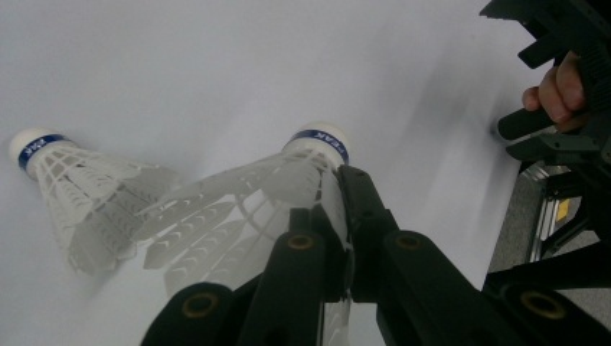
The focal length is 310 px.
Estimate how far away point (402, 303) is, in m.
0.061
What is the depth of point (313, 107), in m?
0.246
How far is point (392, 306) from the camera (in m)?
0.069
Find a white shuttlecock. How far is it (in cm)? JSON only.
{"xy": [98, 186], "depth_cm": 13.4}
